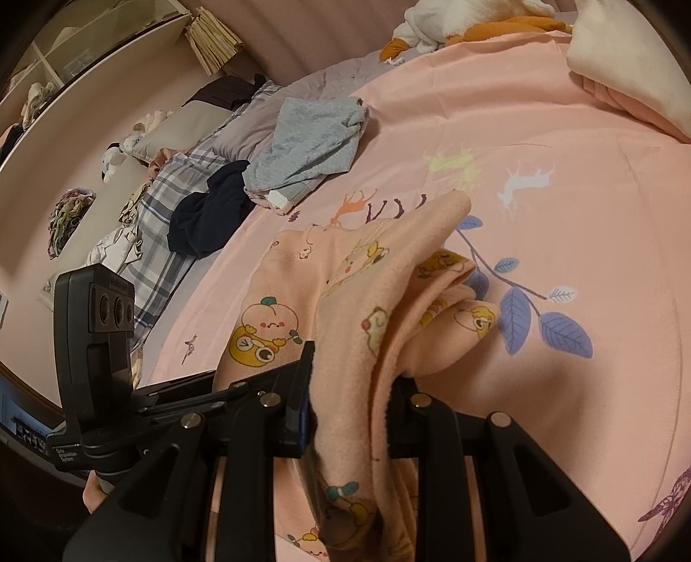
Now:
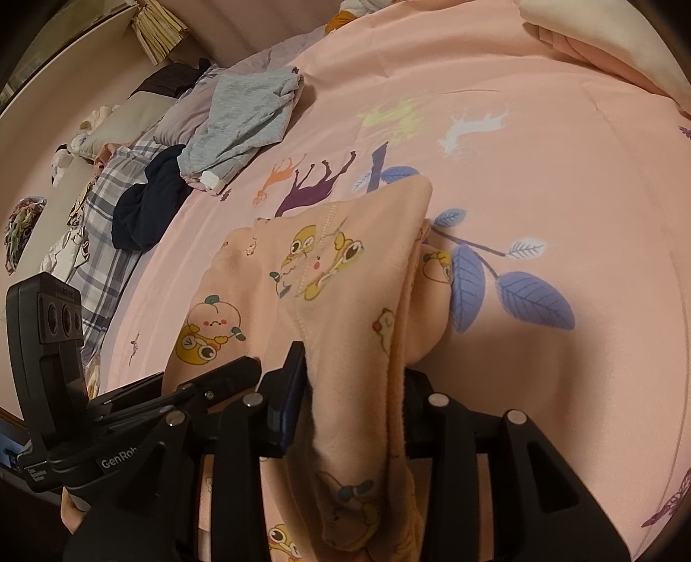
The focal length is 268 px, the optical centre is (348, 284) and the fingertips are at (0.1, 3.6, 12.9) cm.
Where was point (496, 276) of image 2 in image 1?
[539, 314]
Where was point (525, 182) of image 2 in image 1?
[566, 237]
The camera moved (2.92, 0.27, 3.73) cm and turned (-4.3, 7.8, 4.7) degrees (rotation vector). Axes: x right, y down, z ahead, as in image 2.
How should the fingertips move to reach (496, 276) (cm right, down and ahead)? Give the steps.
Same point in image 1: (539, 314)
Lens distortion: too large to triangulate
Depth by eye ≈ 11.3 cm
Right of the camera ≈ 7.0 cm
Down from the camera ≈ -0.4 cm
From the fingertips = (right, down, depth) − fingertips = (7.0, -0.4, 11.3) − (0.1, 3.6, 12.9) = (6.9, -4.0, -1.6) cm
Would closing now pinch that exact spot? no
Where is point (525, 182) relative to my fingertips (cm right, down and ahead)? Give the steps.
Same point in image 1: (566, 237)
Lens distortion: too large to triangulate
Depth by eye ≈ 12.4 cm
Right of the camera ≈ 10.5 cm
Down from the camera ≈ -6.1 cm
From the fingertips = (right, down, depth) − fingertips = (10.5, -6.1, 12.4) − (0.1, 3.6, 12.9) = (10.4, -9.7, -0.5) cm
Would closing now pinch that exact spot? no
